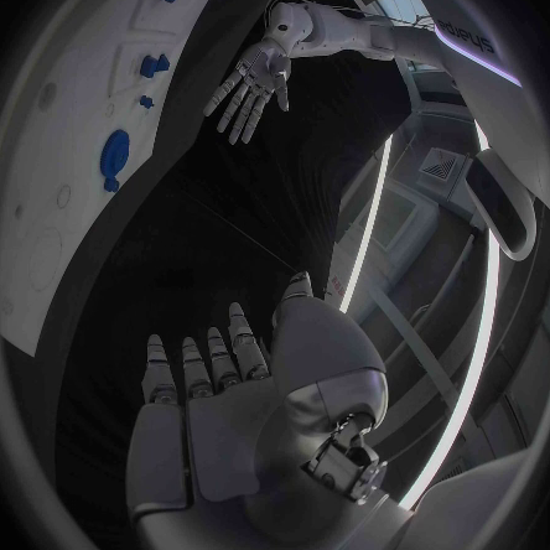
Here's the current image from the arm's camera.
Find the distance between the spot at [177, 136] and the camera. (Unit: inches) 15.5 inches
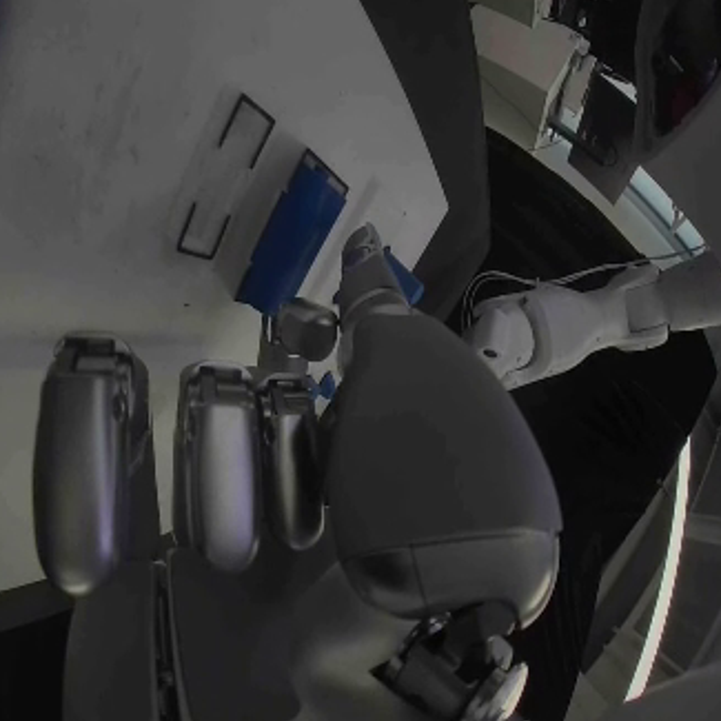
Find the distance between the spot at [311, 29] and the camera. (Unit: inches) 4.0 inches
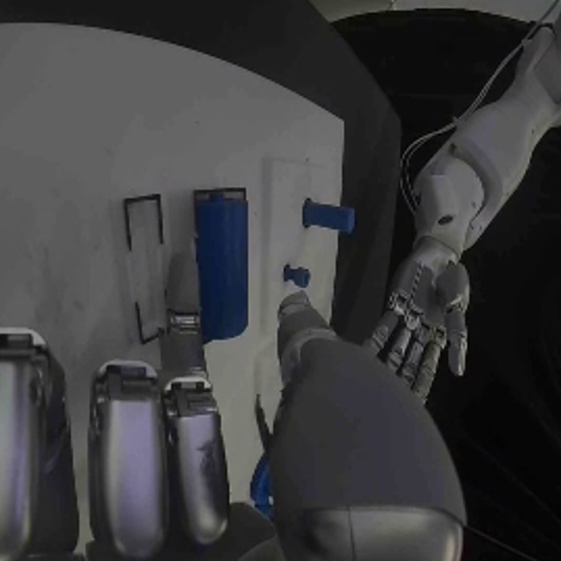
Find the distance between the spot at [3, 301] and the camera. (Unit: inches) 3.0 inches
